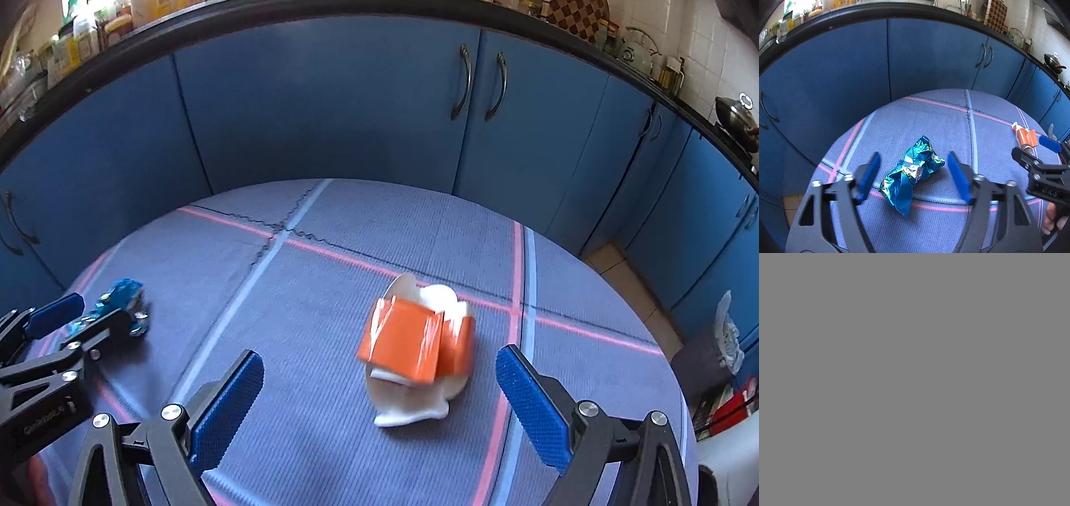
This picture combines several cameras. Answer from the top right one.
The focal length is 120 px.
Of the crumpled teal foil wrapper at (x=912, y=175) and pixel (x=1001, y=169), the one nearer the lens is the crumpled teal foil wrapper at (x=912, y=175).
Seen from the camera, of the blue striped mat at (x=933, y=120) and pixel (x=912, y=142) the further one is the blue striped mat at (x=933, y=120).
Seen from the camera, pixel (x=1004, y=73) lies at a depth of 52.5 cm.
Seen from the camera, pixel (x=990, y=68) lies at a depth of 42.9 cm.
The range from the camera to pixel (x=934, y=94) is 22.1 cm.
